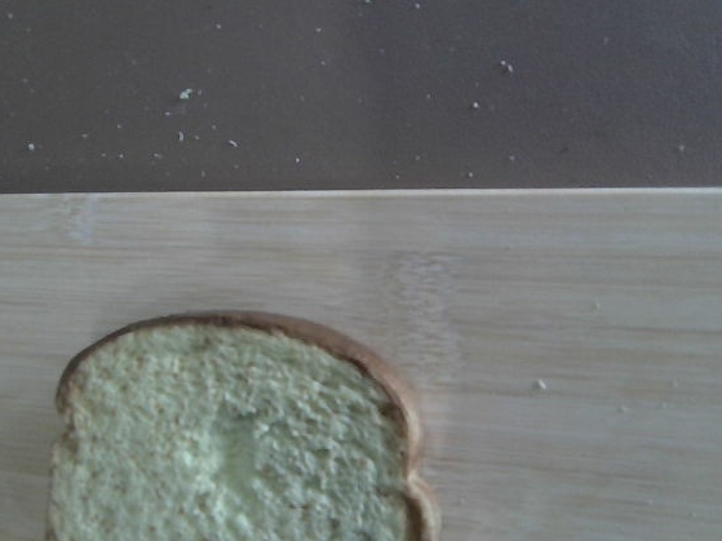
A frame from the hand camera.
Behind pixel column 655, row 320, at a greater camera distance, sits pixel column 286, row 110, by 1.3 inches.
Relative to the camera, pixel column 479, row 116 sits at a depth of 6.9 inches.
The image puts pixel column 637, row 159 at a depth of 6.5 inches.
